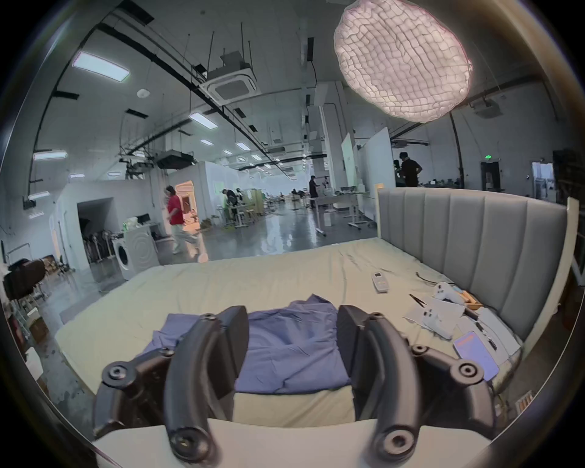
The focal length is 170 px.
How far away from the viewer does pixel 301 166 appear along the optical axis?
7197 millimetres

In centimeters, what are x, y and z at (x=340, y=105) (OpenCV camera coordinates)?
(178.5, -478.6, 510.9)

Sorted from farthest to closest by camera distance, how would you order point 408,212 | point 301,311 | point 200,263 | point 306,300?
point 200,263, point 408,212, point 306,300, point 301,311

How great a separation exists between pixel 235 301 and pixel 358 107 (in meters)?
8.090

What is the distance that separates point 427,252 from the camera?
62.7cm

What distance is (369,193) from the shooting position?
354.8cm

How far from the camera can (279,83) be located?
15.481 ft

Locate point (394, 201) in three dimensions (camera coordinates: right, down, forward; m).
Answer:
(0.581, -0.184, 0.868)

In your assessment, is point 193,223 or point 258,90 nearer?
point 258,90

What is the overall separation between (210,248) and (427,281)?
3983 mm

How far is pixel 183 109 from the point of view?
4410 millimetres

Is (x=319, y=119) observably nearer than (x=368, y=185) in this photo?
No

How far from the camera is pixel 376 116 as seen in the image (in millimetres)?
5836

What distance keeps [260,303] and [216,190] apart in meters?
7.508

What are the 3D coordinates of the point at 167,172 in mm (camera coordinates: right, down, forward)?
(-5937, -2908, 6442)

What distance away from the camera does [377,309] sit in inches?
19.12

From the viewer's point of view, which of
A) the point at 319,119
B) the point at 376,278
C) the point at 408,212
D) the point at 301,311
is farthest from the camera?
the point at 319,119

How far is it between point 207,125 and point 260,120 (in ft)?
12.516

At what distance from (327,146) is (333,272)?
234.25 inches

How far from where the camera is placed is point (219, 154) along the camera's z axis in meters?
7.044

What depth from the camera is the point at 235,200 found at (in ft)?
21.101

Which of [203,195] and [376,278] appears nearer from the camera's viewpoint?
[376,278]

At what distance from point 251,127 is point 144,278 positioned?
8.232 meters
